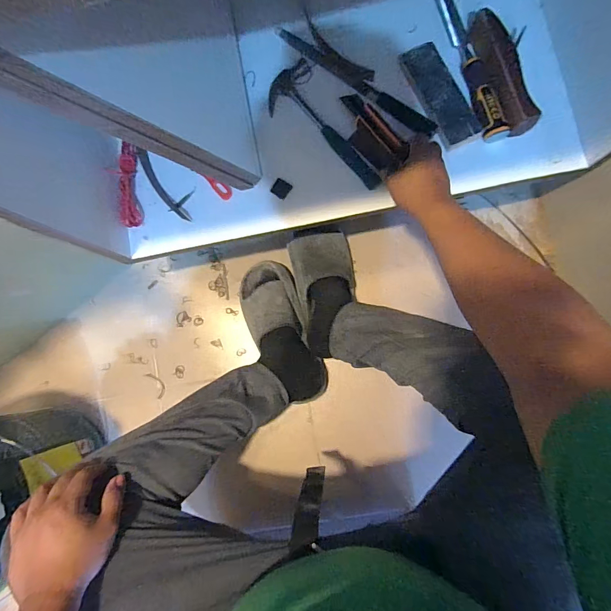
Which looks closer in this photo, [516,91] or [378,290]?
[516,91]

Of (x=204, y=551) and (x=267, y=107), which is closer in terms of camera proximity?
(x=204, y=551)

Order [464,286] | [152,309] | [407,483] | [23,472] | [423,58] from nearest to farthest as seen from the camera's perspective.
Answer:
[464,286] → [23,472] → [423,58] → [407,483] → [152,309]

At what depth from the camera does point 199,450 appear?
0.546 m

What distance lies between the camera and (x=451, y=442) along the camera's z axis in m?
0.670

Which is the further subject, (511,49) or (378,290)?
(378,290)

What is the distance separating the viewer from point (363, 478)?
2.340 ft

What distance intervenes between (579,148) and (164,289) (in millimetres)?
794

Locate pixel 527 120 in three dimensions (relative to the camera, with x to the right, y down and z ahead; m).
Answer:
(0.340, -0.283, 0.549)

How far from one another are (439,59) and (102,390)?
2.919 ft

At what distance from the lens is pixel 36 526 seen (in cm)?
39.3

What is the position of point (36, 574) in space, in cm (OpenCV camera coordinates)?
(-27.8, 27.8, 37.1)

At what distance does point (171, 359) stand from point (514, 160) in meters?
0.733

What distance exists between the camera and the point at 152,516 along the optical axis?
0.460 meters

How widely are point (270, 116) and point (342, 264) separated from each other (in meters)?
0.285

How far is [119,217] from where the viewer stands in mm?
589

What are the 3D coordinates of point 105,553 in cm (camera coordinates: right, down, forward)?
(-22.7, 28.2, 40.7)

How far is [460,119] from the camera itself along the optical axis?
0.579 metres

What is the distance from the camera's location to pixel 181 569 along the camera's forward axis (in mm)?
437

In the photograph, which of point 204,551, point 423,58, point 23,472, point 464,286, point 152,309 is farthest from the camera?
point 152,309

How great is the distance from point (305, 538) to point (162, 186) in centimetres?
56.5

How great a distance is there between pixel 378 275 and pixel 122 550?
60.3 centimetres

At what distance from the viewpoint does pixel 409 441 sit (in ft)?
2.305
